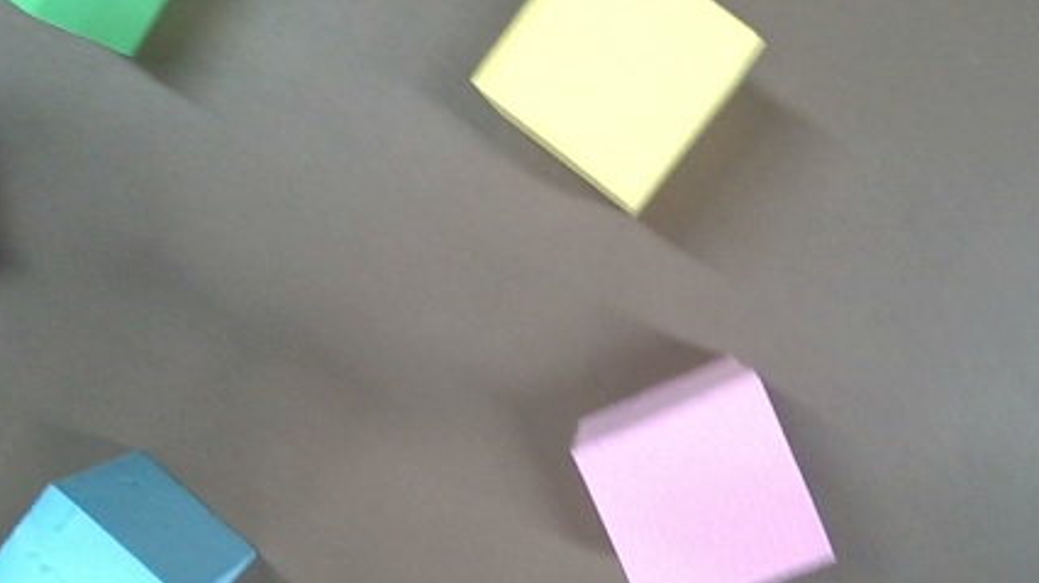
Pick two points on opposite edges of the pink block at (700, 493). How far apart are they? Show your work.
Real size ≈ 6.0 cm
Edges: (608, 534), (793, 452)
Size in the image = √((793 - 608)² + (534 - 452)²) = 202 px
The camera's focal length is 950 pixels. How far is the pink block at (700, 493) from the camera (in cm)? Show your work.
Distance from the camera = focal length × real size / size in the image = 950 × 6.0 / 202 = 28.2 cm
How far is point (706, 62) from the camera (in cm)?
27.1
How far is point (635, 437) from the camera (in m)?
0.284
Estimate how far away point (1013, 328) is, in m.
0.328
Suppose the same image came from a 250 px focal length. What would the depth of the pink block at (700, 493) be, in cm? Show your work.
Distance from the camera = focal length × real size / size in the image = 250 × 6.0 / 202 = 7.4 cm
